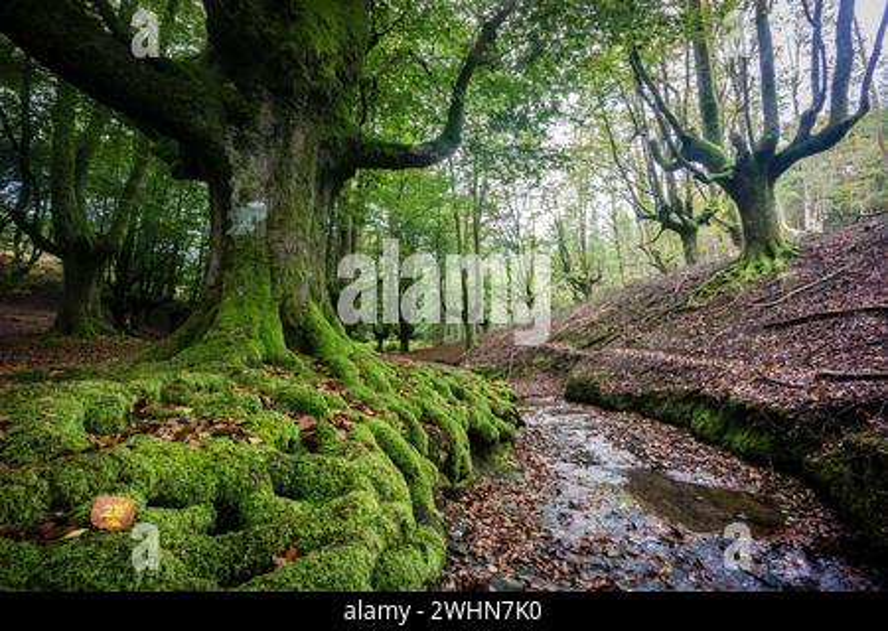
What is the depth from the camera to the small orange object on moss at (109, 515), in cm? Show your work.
Edge pixels: (89, 513), (135, 513)
Physical span parallel to the image plane ≈ 24.2 cm
Span in the image = 135 − 89 = 46 px
Focal length ≈ 460 px
Distance = focal length × physical span / span in the image = 460 × 24.2 / 46 = 242.0 cm
